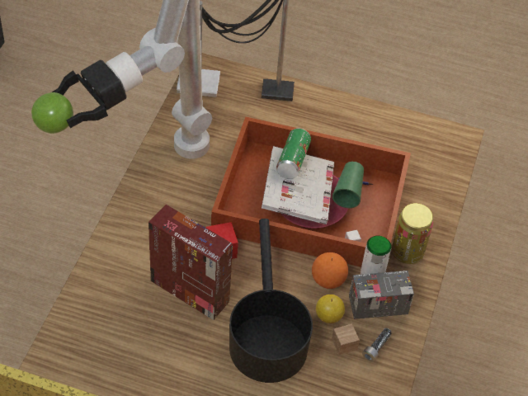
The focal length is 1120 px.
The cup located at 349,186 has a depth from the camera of 2.52 m.
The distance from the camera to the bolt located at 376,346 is 2.34 m.
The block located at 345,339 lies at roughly 2.33 m from the camera.
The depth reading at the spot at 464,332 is 3.23 m.
